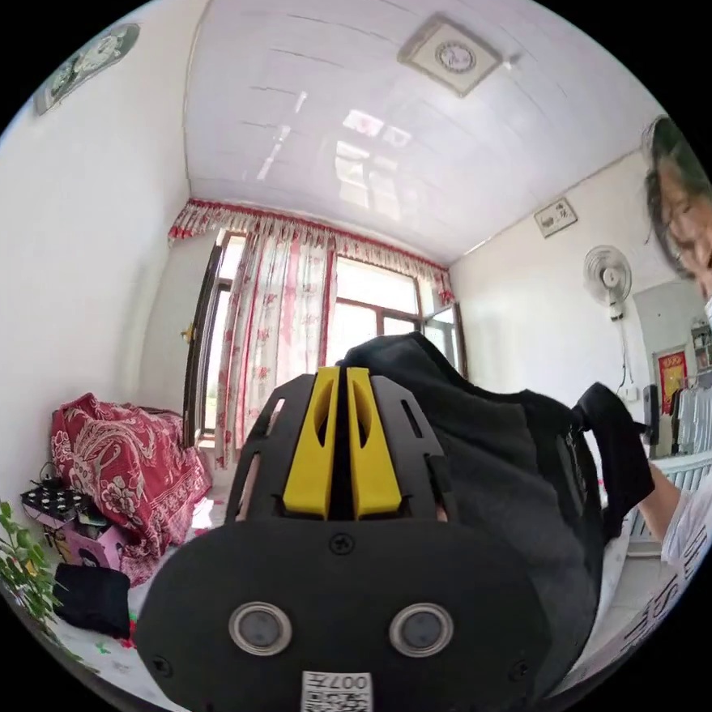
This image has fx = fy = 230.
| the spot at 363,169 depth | 200 cm |
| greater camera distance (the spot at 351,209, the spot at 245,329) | the spot at 351,209 |
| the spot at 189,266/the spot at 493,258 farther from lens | the spot at 493,258 |
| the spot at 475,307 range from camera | 299 cm |
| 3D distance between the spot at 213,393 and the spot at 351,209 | 271 cm |
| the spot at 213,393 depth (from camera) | 199 cm |
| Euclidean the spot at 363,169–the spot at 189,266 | 210 cm |
